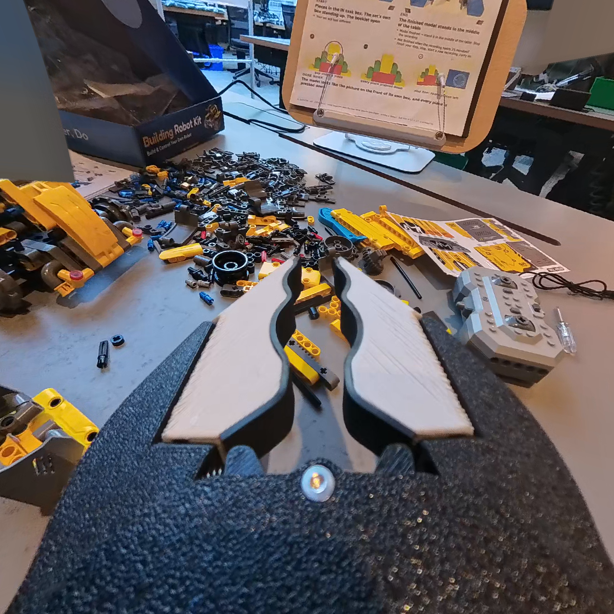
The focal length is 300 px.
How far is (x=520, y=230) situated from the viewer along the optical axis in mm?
398

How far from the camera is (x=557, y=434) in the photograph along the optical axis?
0.194 metres

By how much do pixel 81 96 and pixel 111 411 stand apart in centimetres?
48.4

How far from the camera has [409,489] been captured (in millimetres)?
52

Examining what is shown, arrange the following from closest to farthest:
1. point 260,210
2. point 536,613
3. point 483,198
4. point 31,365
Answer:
point 536,613, point 31,365, point 260,210, point 483,198

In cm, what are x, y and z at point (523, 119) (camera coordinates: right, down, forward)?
(104.8, -91.2, 135.1)

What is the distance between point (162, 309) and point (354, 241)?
0.640 ft

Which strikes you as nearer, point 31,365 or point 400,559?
point 400,559

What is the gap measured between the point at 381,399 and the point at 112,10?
19.37 inches

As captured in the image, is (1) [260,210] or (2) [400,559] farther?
(1) [260,210]

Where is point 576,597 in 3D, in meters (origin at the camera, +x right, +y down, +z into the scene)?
(0.036, 0.039, 0.041)

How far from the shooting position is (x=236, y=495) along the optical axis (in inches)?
2.06

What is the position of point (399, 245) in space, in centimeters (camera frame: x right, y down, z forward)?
(10.0, -6.7, 31.4)

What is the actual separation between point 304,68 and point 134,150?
29.4 centimetres

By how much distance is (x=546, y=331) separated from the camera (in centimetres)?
21.1

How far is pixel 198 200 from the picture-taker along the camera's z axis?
363 mm

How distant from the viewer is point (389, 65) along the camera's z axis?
1.455 feet

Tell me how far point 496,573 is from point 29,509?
0.199 m

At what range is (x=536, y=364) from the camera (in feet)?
0.655

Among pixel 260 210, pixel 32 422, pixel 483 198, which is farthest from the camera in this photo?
pixel 483 198

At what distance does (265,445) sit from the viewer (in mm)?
74

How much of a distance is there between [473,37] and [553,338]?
1.566 ft

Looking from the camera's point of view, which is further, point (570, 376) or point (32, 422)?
point (570, 376)
